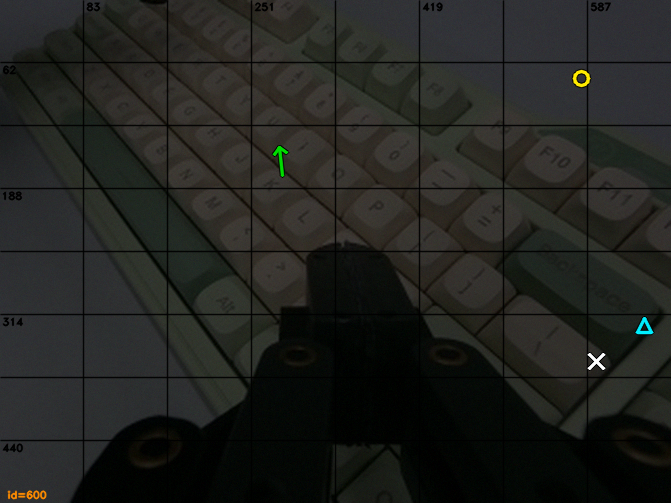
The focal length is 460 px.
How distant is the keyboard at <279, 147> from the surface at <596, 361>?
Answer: 119 mm
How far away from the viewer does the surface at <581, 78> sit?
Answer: 211 mm
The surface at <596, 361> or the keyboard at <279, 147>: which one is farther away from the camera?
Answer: The keyboard at <279, 147>
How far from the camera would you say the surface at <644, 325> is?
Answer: 119 mm
